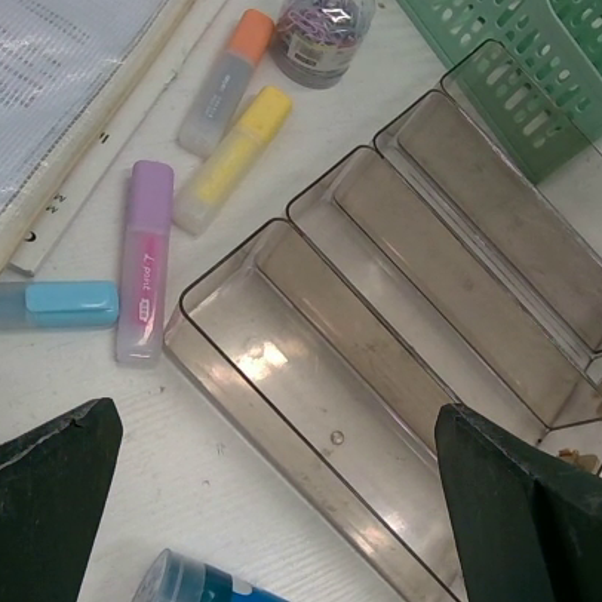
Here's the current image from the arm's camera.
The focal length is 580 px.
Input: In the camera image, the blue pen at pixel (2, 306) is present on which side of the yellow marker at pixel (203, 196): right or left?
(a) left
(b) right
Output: a
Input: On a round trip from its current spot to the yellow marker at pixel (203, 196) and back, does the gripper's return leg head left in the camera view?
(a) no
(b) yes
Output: a
